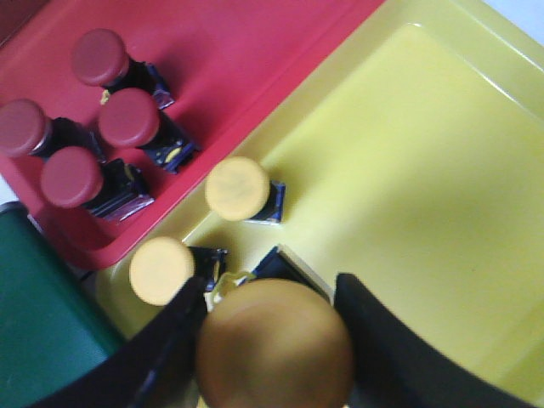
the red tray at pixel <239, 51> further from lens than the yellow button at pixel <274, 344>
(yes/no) yes
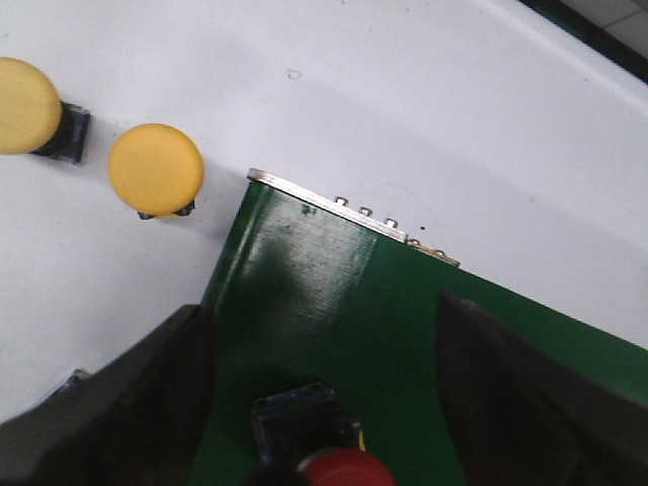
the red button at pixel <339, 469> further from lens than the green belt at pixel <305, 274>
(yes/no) no
